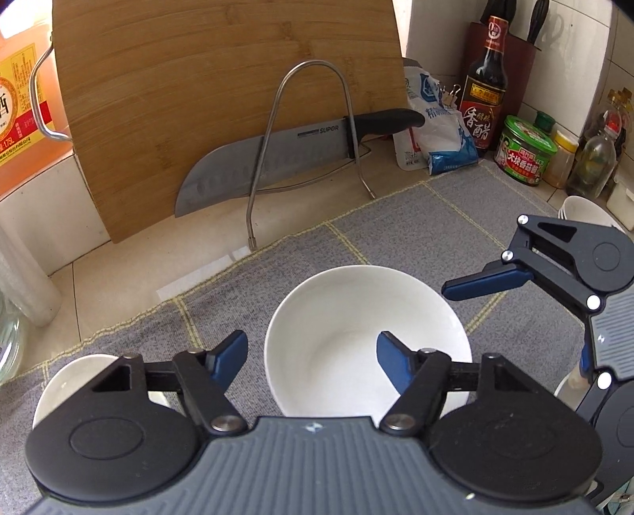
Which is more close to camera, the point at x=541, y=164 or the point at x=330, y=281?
The point at x=330, y=281
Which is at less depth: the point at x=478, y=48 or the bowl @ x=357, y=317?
The bowl @ x=357, y=317
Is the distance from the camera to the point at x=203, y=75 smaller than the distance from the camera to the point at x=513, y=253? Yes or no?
No
